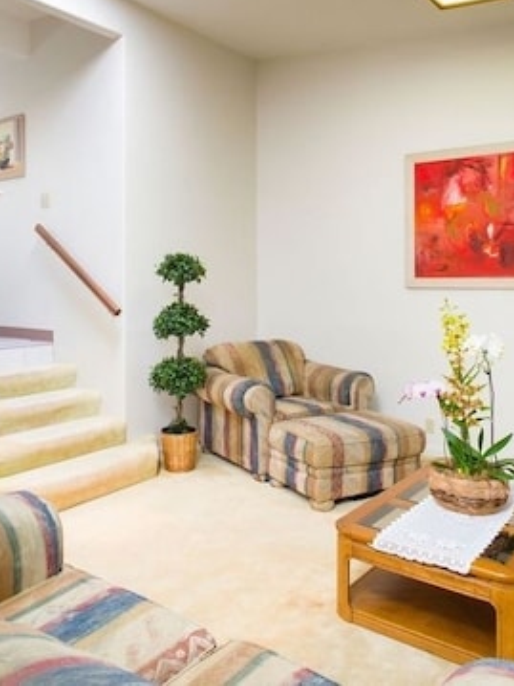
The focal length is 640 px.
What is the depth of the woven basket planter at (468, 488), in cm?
246.9
